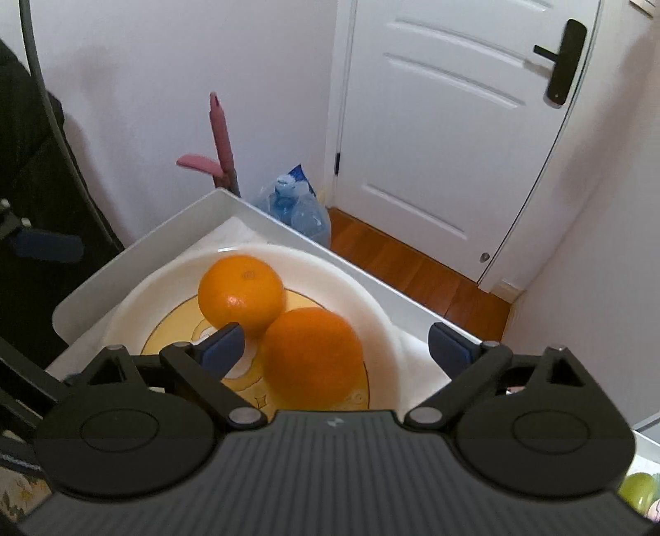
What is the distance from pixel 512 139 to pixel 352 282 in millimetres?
899

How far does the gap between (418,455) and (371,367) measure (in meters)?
0.151

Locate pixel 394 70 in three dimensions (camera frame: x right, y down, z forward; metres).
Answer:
(0.202, -0.632, 0.895)

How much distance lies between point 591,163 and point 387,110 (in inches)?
28.91

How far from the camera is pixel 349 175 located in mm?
1307

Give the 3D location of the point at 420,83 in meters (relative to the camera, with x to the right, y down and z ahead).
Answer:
(0.284, -0.573, 0.875)

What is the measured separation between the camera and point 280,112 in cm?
93.1

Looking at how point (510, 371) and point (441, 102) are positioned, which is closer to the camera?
point (510, 371)

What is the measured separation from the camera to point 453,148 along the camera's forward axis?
95.8 cm

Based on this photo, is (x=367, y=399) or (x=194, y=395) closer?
(x=194, y=395)

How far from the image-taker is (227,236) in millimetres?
261

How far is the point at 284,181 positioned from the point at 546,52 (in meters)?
0.840

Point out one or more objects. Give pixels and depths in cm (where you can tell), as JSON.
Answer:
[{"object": "white door", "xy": [433, 144], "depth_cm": 99.3}, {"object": "white plate", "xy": [371, 301], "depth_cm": 20.2}, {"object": "green fruit", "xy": [637, 489]}, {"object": "white tray", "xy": [136, 256], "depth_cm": 21.1}]

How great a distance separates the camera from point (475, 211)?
3.443 ft

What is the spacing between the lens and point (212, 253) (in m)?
0.216

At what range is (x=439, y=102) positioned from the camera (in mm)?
881

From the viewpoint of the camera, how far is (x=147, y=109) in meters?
0.541

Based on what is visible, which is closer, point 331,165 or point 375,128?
point 375,128
